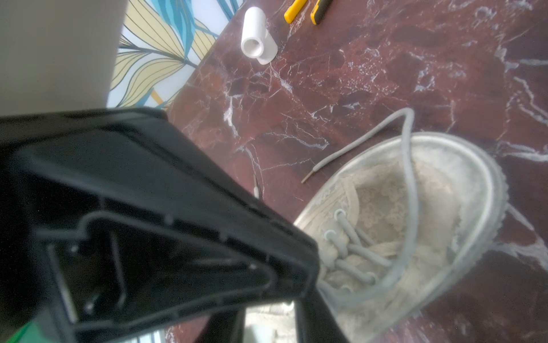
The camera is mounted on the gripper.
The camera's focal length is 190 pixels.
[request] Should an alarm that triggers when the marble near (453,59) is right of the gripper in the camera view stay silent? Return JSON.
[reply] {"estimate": "no"}
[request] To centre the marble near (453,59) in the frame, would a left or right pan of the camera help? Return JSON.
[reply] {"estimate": "right"}
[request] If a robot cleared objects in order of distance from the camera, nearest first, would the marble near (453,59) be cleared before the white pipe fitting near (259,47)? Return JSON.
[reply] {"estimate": "yes"}
